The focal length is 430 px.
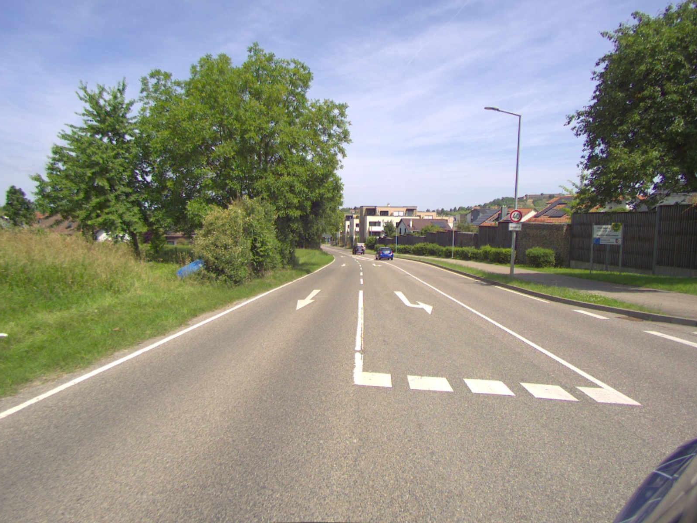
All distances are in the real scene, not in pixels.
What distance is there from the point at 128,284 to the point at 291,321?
4475mm

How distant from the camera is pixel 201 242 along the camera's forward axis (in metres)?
13.4

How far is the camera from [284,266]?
22.5 metres

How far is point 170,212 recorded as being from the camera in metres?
20.9

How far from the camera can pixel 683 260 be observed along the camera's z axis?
2267cm

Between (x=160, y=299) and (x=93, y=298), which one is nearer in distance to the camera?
(x=93, y=298)

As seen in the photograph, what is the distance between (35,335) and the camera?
571 centimetres

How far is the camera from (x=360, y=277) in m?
20.9

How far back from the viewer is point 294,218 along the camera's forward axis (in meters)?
24.1

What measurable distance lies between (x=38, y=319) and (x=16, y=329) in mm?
614

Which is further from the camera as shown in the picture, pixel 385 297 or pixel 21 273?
pixel 385 297

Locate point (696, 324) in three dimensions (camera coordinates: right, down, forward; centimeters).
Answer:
(732, 128, 968)

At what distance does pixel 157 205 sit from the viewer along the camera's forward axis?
22389 millimetres

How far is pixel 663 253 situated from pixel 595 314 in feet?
54.3

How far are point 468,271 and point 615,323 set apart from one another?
15616 millimetres

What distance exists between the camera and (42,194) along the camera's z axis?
22.5m

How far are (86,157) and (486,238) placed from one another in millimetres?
36399

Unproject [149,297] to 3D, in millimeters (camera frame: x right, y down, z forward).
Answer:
(-4519, 793, 9525)

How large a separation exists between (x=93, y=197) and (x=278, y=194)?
886cm

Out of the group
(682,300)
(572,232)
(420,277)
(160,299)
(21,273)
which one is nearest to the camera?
(21,273)

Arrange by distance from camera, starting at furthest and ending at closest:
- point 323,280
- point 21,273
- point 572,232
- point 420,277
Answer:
point 572,232 > point 420,277 > point 323,280 > point 21,273

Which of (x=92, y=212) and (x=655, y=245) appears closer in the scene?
(x=92, y=212)

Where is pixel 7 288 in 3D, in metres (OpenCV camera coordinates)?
(-5.46, 0.41, 6.55)
